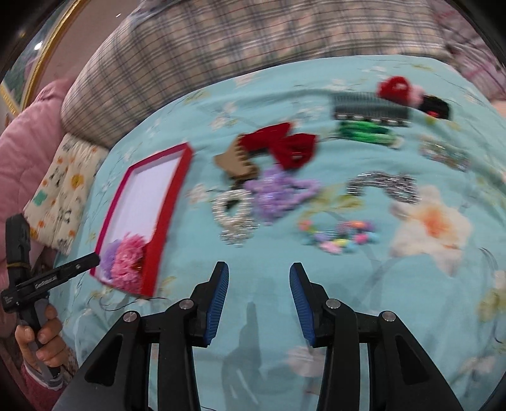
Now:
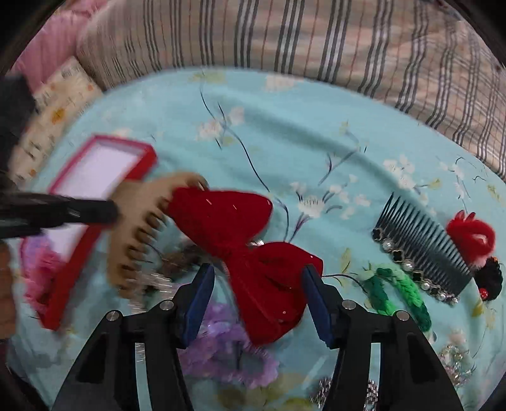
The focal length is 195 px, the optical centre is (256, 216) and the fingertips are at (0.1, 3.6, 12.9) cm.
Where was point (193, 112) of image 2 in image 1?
[201, 118]
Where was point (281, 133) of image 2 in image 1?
[263, 102]
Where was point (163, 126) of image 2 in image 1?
[184, 135]
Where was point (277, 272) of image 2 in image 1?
[291, 143]
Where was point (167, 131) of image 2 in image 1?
[189, 136]
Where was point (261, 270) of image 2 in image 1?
[287, 144]
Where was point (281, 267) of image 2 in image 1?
[295, 141]
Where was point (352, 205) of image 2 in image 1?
[315, 112]
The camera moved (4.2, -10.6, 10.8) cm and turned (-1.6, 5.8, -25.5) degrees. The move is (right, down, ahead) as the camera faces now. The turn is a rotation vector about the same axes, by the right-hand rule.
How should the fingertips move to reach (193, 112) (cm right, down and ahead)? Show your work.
Match in image 1: (201, 118)
Lens distortion: too large to triangulate
Depth: about 24.7 cm
Right of the camera: about -9.4 cm
Down from the camera: about -15.5 cm
Offset = (right, down, depth) - fingertips = (-9.4, -15.5, 24.7) - (0.1, 3.6, 12.9) = (-9.5, -19.1, 11.8) cm
Between the fingers? no
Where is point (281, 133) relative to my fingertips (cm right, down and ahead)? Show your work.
Match in image 1: (263, 102)
Lens distortion: too large to triangulate
Depth: about 20.4 cm
Right of the camera: about 2.8 cm
Down from the camera: about -9.3 cm
Offset = (right, down, depth) - fingertips = (2.8, -9.3, 20.4) - (0.1, 3.6, 12.9) = (2.7, -12.9, 7.5) cm
Between the fingers? no
